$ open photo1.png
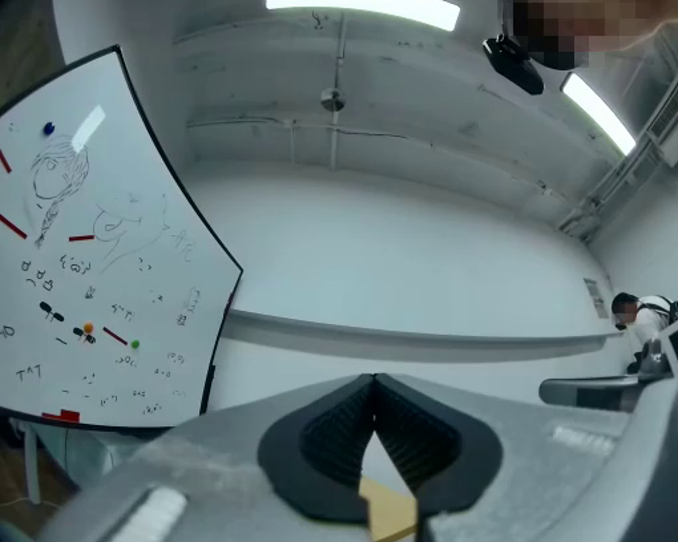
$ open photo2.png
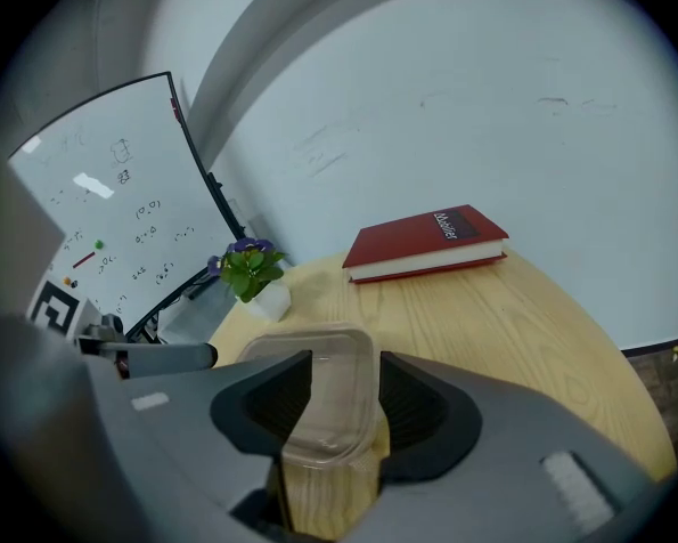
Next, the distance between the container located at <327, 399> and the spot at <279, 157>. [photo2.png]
0.71 metres
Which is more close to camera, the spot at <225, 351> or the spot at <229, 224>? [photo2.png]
the spot at <225, 351>
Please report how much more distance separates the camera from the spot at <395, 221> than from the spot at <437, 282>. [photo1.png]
0.30 metres
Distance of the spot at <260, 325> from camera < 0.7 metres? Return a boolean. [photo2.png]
true
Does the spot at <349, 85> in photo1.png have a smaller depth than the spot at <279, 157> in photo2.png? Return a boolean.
false
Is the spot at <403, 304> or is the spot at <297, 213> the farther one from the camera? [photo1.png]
the spot at <297, 213>
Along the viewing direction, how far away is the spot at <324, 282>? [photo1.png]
1.23 metres
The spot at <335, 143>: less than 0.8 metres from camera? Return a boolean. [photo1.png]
false
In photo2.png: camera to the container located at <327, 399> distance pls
0.14 metres
